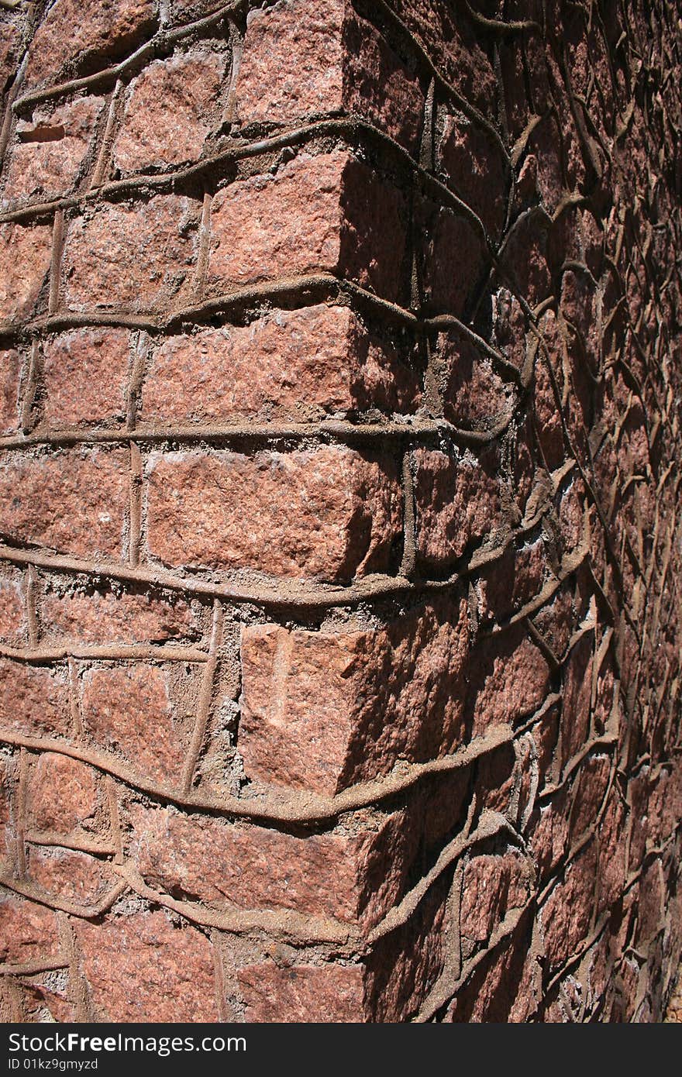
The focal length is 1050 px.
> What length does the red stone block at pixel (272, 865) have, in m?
Around 0.40 metres
